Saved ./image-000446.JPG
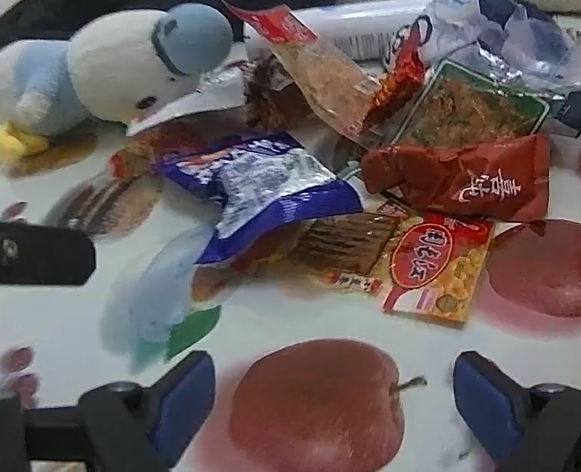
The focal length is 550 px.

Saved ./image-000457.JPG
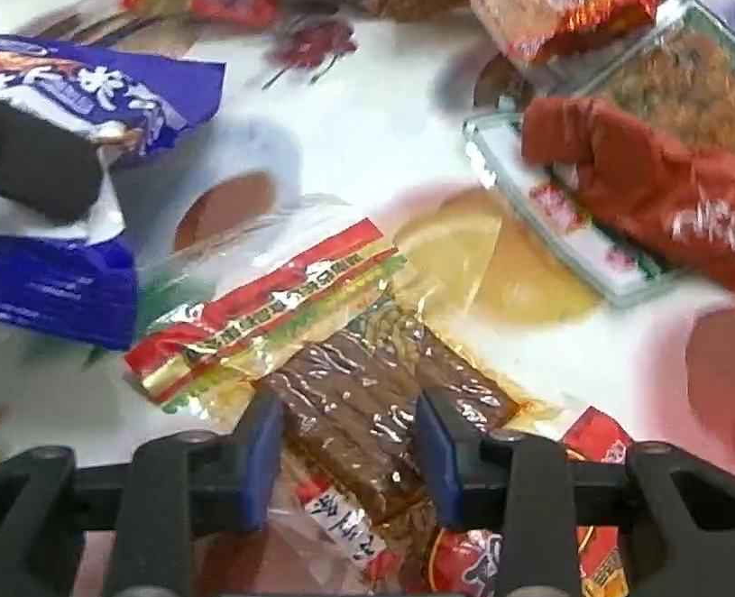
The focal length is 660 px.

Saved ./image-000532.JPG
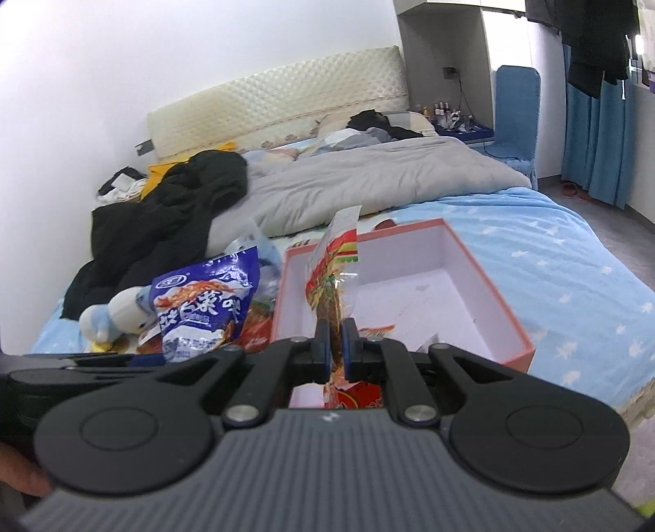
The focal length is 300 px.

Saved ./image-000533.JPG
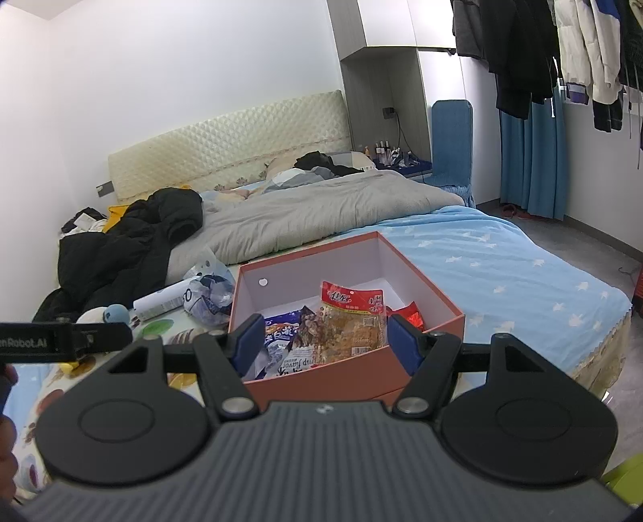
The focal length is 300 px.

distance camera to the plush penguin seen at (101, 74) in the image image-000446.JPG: 0.449 metres
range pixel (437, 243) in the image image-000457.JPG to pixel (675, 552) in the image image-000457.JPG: 0.166 metres
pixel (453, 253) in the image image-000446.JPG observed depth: 0.311 metres
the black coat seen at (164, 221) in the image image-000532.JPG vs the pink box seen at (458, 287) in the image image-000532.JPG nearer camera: the pink box
